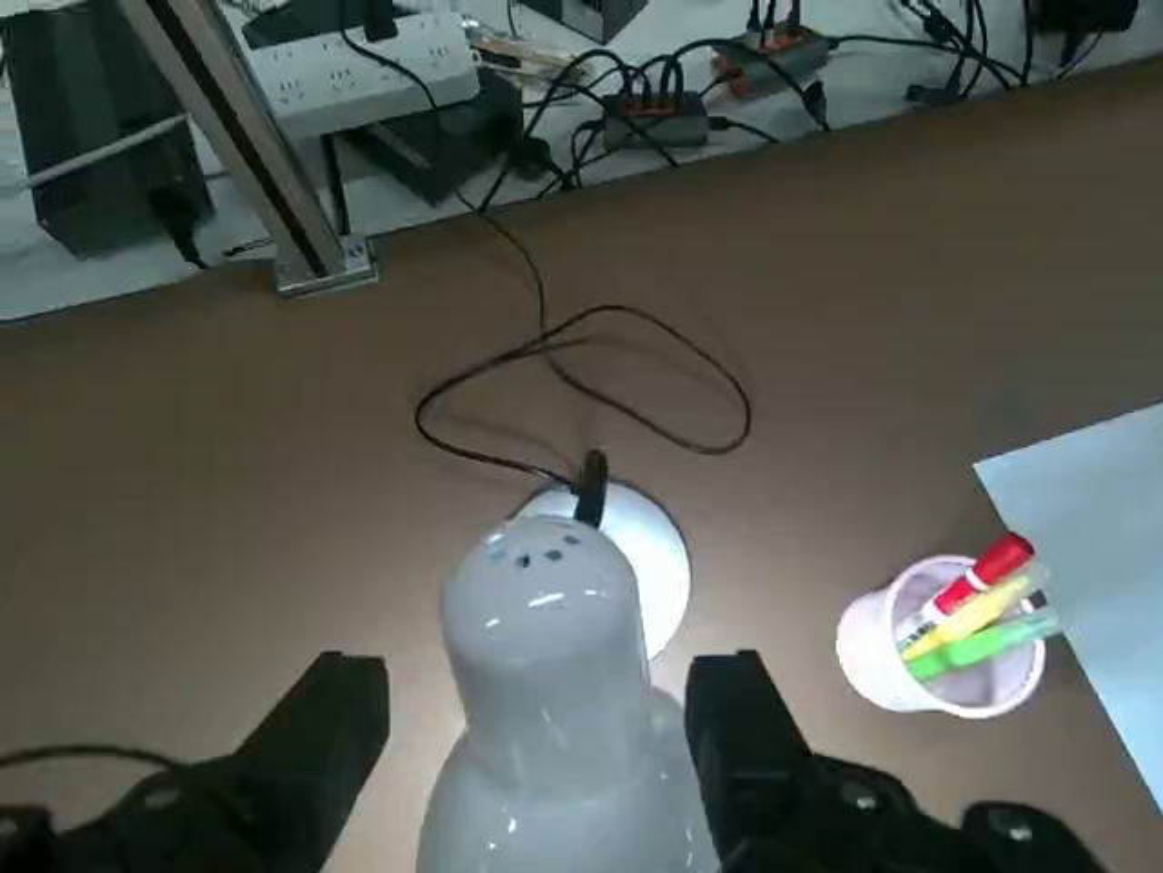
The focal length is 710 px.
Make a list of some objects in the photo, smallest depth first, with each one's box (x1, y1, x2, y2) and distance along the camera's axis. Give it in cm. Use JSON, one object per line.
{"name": "white desk lamp", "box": [418, 517, 718, 873], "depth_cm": 17.4}
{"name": "red marker", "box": [896, 533, 1034, 649], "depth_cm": 38.6}
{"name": "green marker", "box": [907, 607, 1061, 680], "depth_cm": 40.0}
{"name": "yellow marker", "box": [901, 571, 1039, 662], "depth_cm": 40.6}
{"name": "white cup", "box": [836, 555, 1045, 718], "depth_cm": 43.0}
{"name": "light blue paper", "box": [974, 406, 1163, 809], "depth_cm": 52.2}
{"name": "white power strip", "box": [247, 13, 480, 138], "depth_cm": 57.4}

